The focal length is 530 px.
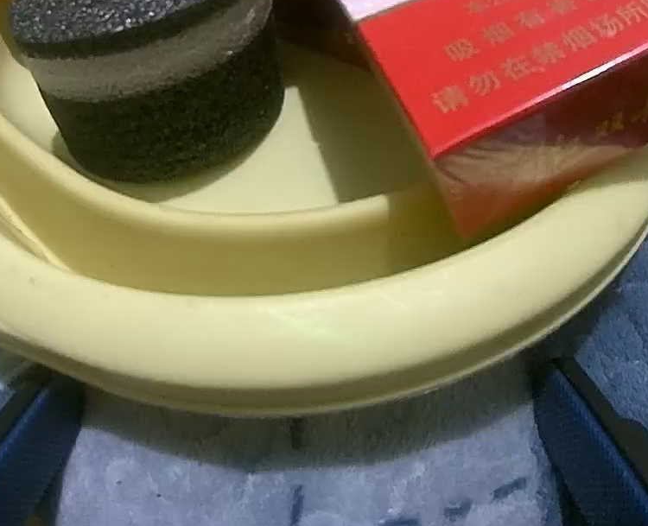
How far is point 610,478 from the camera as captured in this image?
0.248 ft

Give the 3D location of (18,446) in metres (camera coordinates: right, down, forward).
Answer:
(-0.051, 0.032, 0.076)

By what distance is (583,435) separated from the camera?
8.6cm

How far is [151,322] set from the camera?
7.1 centimetres

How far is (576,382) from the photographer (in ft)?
0.31

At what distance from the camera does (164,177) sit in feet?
0.41

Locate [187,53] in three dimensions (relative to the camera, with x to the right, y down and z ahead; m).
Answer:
(-0.027, -0.042, 0.099)

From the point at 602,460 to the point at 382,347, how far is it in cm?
4.7

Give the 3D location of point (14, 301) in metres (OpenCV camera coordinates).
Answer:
(-0.049, 0.007, 0.075)

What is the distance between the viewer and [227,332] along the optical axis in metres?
0.07

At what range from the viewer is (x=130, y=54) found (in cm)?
9.5

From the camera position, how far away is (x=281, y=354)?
69 mm

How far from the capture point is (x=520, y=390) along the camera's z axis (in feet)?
0.34
